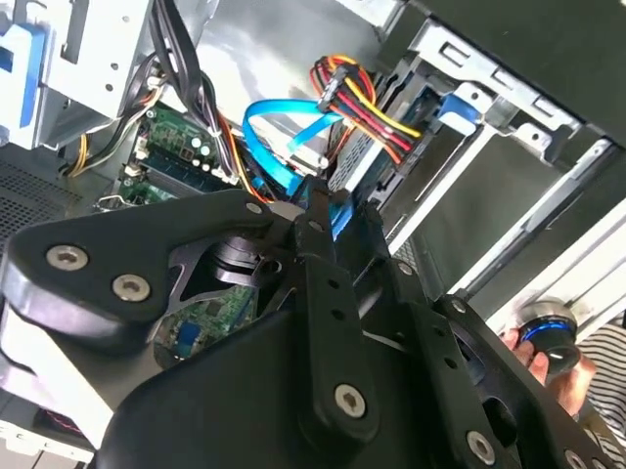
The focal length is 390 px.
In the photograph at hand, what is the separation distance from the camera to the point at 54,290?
62 millimetres

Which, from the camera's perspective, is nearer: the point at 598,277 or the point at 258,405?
the point at 258,405

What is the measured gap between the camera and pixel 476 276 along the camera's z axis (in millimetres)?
208

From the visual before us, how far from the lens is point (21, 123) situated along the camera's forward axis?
0.173 metres

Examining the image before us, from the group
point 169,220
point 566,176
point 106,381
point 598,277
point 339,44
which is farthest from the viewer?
point 598,277

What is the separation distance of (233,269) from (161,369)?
0.041 meters

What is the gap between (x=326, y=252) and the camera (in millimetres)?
108

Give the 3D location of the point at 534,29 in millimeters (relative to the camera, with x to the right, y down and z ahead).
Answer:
(81, -74, 139)

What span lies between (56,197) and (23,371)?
0.960 feet

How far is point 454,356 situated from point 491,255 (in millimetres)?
132

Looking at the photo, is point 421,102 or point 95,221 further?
point 421,102

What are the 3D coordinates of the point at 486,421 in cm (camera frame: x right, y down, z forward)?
(3.3, 3.6, 7.2)

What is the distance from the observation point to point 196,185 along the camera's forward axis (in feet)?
1.063

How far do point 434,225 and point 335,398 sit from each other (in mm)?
271

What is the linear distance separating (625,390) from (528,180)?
69.8 centimetres

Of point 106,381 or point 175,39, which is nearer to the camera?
point 106,381

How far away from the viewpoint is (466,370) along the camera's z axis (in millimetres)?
84

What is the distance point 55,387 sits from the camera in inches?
2.61

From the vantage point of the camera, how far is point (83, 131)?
0.718 feet

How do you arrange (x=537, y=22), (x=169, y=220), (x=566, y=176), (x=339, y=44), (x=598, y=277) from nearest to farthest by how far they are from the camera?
(x=169, y=220), (x=537, y=22), (x=566, y=176), (x=339, y=44), (x=598, y=277)

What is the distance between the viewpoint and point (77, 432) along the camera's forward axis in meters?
0.320

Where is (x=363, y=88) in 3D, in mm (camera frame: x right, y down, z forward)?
(25, -70, 187)

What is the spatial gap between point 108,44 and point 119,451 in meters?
0.165
